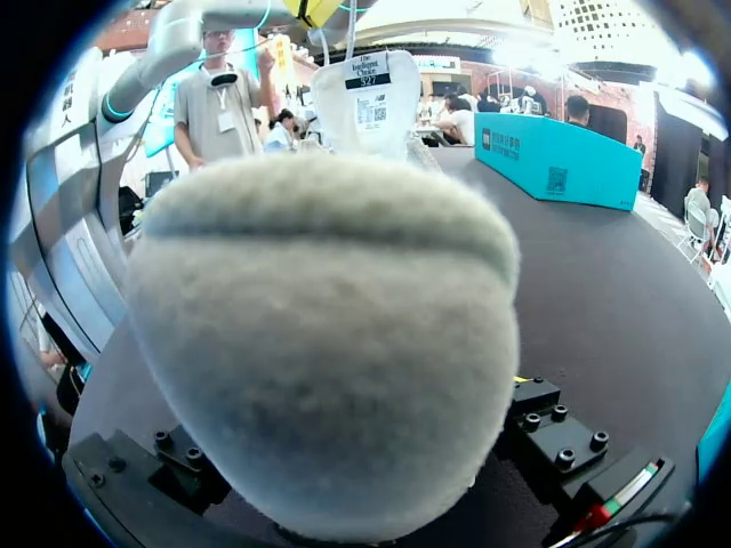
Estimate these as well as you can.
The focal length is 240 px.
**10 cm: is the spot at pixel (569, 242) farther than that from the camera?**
Yes.

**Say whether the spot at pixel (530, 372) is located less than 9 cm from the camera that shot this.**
No.

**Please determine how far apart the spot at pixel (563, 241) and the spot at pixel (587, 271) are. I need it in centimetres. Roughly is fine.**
They're about 6 cm apart.

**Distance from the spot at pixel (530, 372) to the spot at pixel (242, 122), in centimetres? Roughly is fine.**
Looks like 136 cm.

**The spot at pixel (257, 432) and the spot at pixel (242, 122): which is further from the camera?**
The spot at pixel (242, 122) is more distant.

